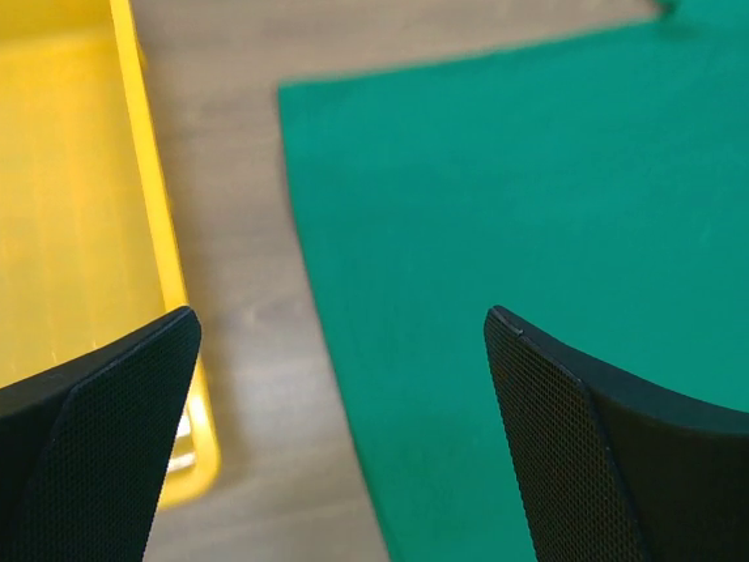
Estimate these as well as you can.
- Suppose you trimmed away the left half of the picture. Would most of the yellow tray @ x=59, y=260 remain?
A. yes B. no
- B
- Would someone who claims the cloth @ x=579, y=183 lies left of the image centre be mistaken?
A. no B. yes
- B
